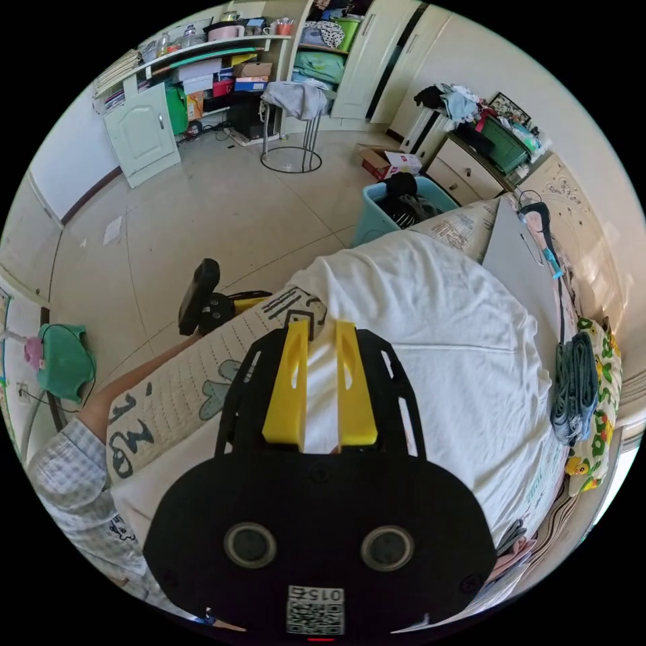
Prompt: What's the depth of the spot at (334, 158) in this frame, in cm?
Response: Its depth is about 121.3 cm.

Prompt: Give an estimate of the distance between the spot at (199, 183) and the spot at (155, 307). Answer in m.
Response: Looks like 0.935 m.

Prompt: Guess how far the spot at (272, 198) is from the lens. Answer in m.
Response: About 0.978 m from the camera.

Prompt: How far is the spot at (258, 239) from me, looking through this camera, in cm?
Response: The spot at (258, 239) sits about 89.0 cm away.

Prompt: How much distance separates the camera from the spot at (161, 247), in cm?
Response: Roughly 78.1 cm from the viewpoint.

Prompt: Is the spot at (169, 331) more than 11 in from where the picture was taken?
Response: Yes

